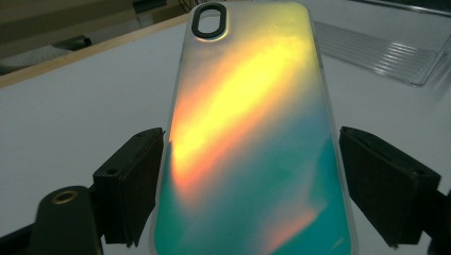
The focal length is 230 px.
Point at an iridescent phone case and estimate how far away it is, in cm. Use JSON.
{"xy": [254, 199], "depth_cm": 7.7}
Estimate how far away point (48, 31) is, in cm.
108.7
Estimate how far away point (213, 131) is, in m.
0.089
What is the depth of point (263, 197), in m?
0.077
